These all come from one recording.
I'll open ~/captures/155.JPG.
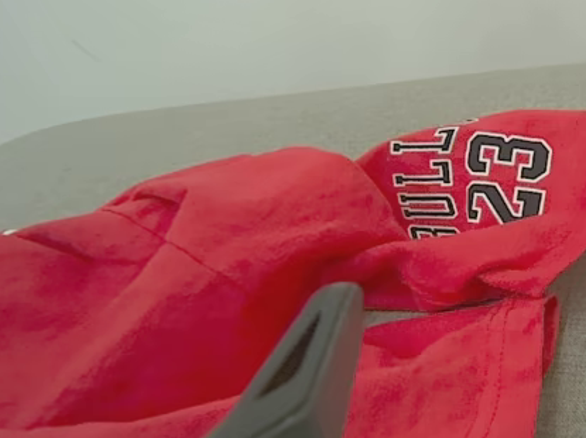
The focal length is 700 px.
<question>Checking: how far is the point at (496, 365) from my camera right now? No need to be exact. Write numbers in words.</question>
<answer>One hundred eighty-seven millimetres.</answer>
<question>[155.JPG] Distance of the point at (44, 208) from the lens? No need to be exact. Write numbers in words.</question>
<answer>Four hundred sixty-six millimetres.</answer>
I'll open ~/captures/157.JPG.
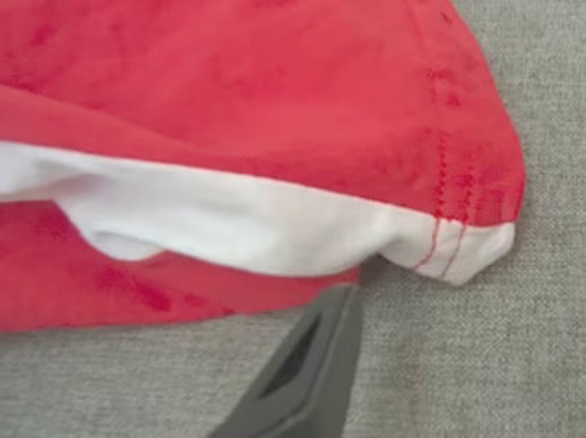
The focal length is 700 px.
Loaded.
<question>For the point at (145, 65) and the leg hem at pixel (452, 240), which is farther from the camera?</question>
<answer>The point at (145, 65).</answer>
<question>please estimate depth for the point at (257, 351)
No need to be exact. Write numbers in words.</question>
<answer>One hundred forty-six millimetres.</answer>
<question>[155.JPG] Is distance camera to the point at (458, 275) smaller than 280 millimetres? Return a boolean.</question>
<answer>True</answer>
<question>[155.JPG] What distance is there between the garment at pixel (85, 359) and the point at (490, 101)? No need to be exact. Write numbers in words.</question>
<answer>Two hundred forty-eight millimetres.</answer>
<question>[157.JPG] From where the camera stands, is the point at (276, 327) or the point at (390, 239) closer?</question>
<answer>The point at (390, 239).</answer>
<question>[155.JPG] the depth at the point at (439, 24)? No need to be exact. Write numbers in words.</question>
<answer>Six hundred twenty-nine millimetres.</answer>
